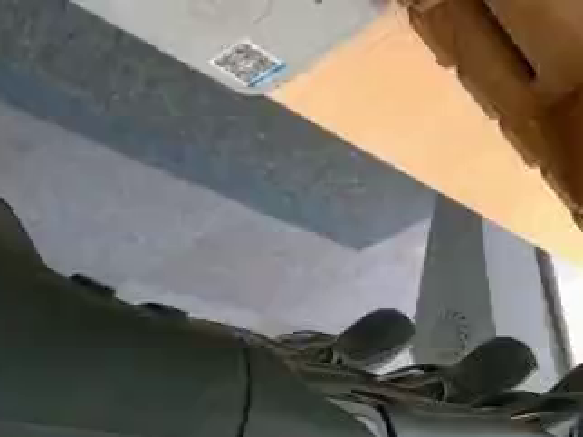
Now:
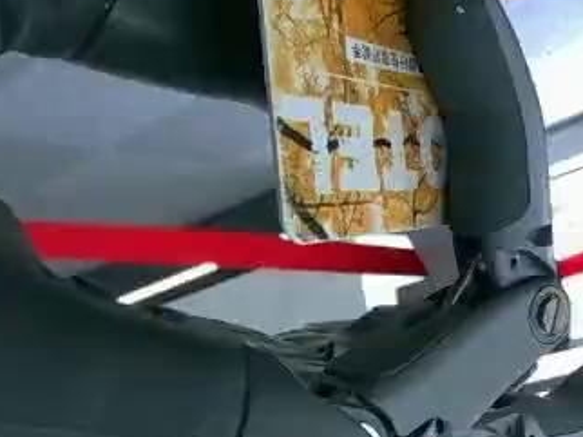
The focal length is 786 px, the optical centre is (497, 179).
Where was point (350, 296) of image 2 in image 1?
out of view
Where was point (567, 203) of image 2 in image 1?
out of view
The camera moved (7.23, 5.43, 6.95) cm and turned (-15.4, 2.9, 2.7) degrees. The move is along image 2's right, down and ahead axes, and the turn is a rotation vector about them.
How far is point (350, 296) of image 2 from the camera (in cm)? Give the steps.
Match in image 1: out of view, so can't triangulate
Depth by eye ≈ 262.8 cm
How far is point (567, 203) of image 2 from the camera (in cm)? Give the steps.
Match in image 1: out of view, so can't triangulate
Depth by eye ≈ 384.4 cm
